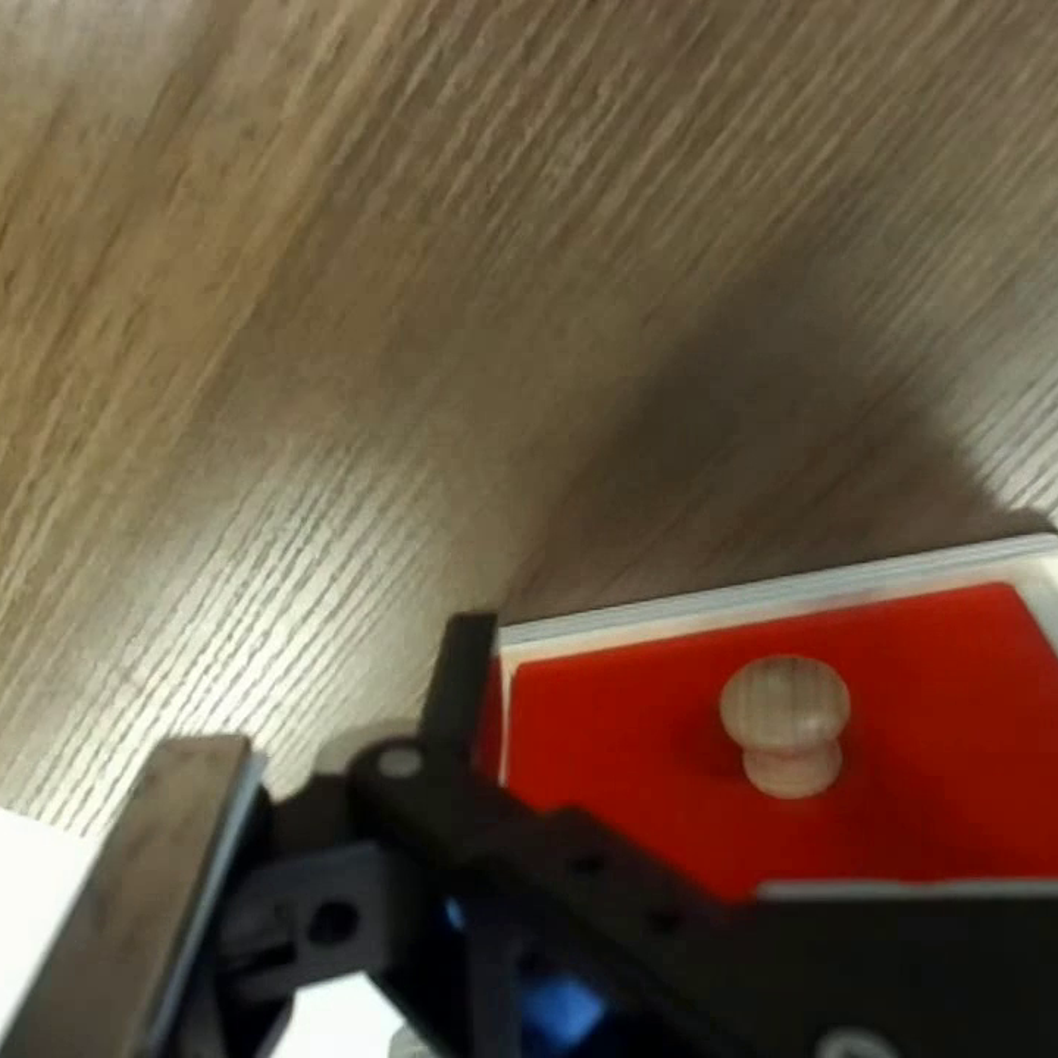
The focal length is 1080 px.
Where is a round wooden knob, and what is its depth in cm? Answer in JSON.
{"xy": [788, 714], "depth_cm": 20.2}
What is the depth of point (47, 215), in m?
0.207
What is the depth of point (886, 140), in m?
0.201
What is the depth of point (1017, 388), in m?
0.228
